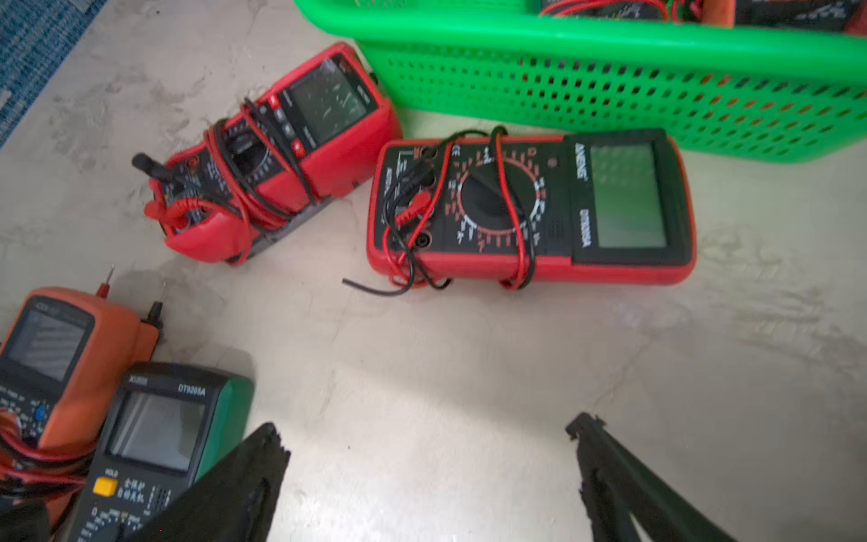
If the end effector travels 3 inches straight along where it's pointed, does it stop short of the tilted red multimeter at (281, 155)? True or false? true
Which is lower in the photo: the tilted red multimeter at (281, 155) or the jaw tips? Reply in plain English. In the photo, the jaw tips appear lower than the tilted red multimeter at (281, 155).
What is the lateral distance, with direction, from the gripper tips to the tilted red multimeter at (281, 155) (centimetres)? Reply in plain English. To line the gripper up with the tilted red multimeter at (281, 155), it needs to move 9.9 centimetres left.
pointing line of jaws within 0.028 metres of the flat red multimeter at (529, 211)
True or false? false
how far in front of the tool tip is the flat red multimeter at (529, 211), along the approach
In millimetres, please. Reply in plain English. The approach depth from the fingertips to the flat red multimeter at (529, 211) is about 112 millimetres.
